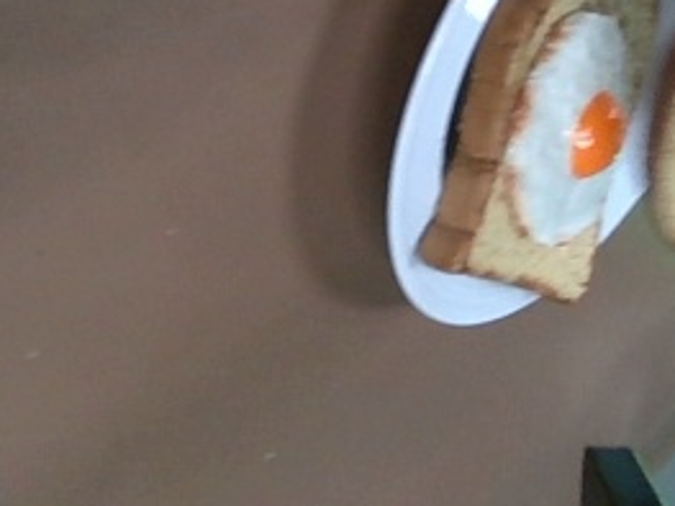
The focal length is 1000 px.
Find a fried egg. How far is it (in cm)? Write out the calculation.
Position in the image: (563, 150)
Opposite edges: (537, 239), (601, 14)
Size in the image = √((601 - 537)² + (239 - 14)²) = 234 px
Real size ≈ 8.8 cm
Depth = focal length × real size / size in the image = 1000 × 8.8 / 234 = 37.6 cm
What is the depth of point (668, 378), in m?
0.79
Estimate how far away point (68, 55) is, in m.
0.25
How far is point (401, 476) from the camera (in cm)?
50.9
